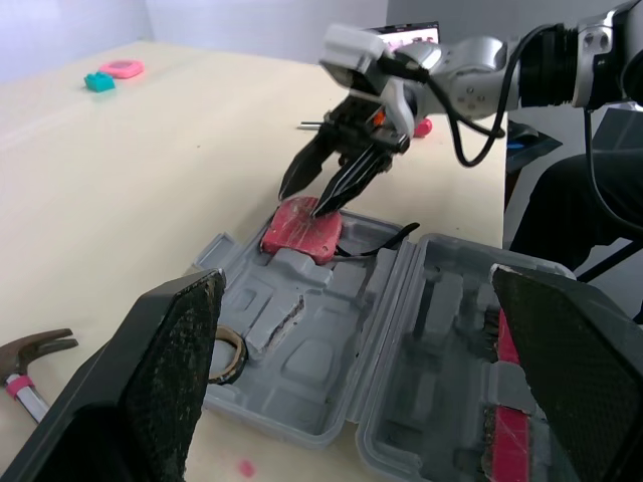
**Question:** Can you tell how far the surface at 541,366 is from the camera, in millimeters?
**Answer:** 83 millimeters.

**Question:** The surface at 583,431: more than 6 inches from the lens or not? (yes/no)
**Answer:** No.

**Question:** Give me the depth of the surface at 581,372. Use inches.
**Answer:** 2.7 inches.

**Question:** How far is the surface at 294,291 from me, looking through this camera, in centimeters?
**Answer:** 29.2 centimeters.

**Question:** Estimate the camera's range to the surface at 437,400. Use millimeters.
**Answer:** 226 millimeters.

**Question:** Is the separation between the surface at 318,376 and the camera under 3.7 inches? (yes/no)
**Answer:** No.

